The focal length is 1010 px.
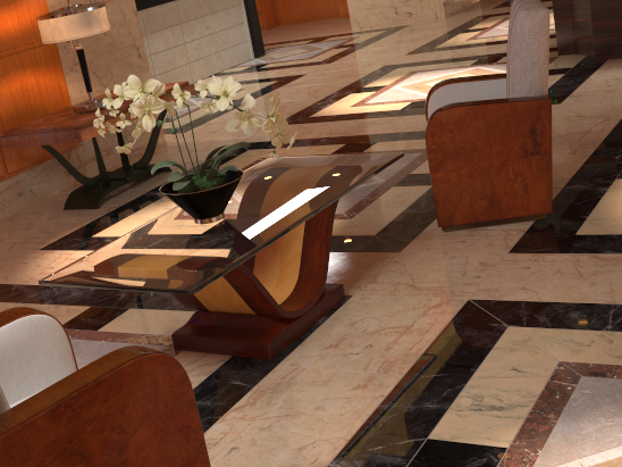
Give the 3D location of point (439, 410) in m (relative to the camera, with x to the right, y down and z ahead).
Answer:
(0.40, 0.55, 3.21)

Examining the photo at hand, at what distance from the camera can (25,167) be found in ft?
22.5

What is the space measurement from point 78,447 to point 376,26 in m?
11.4

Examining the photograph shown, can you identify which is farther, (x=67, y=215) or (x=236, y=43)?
(x=236, y=43)

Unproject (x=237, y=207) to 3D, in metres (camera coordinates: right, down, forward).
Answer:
(-0.29, -0.10, 4.03)

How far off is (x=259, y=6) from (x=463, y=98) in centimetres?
1068

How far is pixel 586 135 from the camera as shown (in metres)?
6.06

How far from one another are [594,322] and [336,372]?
3.01 feet

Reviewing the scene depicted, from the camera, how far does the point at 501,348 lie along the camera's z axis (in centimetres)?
356

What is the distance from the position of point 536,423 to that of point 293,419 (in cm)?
76

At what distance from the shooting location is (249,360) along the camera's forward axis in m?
3.80

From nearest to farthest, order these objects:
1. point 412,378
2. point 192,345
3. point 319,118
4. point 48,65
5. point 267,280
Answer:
point 412,378 < point 192,345 < point 267,280 < point 48,65 < point 319,118

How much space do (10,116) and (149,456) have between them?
4696mm

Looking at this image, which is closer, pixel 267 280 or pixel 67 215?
pixel 267 280

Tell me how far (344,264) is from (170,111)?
50.8 inches

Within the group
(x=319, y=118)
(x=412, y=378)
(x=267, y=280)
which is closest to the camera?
(x=412, y=378)

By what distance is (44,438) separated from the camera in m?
2.30

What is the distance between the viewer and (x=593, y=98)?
696cm

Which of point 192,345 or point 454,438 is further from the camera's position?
point 192,345

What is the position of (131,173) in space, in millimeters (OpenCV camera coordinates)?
(-1233, -412, 6815)

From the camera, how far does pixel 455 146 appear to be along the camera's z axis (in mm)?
4652

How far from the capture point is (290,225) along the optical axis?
3665mm

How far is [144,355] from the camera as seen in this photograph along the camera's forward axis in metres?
2.47
